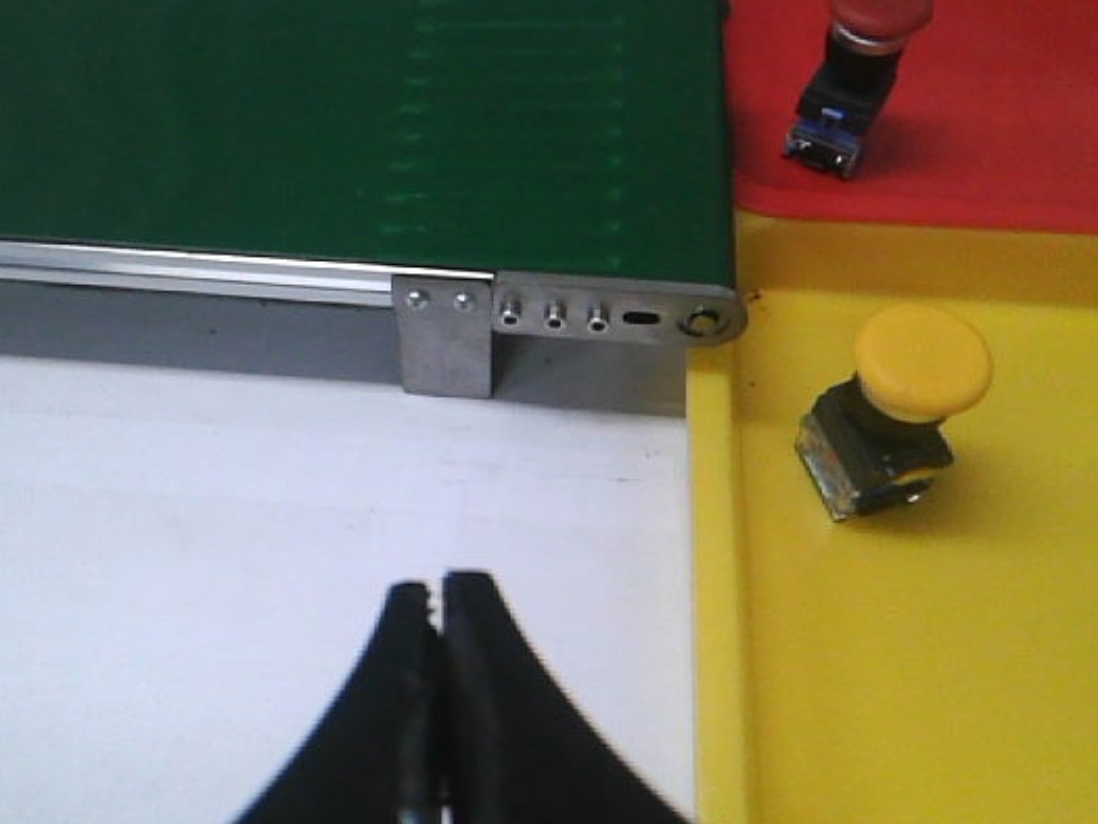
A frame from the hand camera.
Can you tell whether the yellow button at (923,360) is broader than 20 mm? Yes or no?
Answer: yes
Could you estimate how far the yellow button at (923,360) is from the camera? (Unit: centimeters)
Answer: 29.6 cm
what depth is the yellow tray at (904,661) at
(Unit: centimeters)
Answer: 32.4 cm
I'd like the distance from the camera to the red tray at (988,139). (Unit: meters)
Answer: 0.448 m
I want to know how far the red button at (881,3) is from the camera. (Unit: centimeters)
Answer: 38.3 cm
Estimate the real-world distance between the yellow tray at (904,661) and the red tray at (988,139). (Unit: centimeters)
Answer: 24.6 cm
